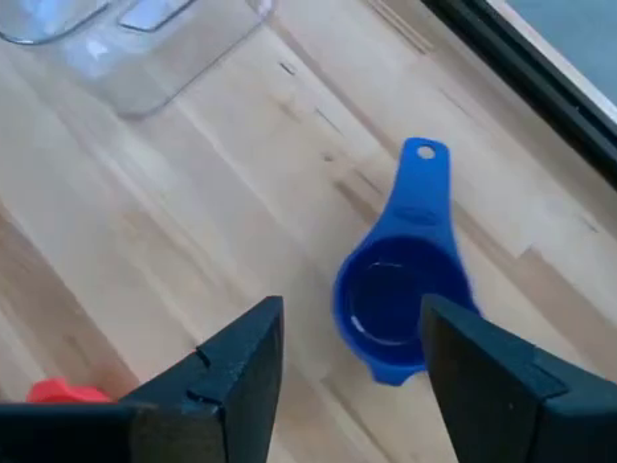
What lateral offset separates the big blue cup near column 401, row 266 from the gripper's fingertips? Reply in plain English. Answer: I'd say 43mm right.
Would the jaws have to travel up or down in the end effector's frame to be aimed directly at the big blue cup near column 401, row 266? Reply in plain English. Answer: It's down.
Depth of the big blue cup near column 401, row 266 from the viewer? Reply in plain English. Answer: It's 276mm away.
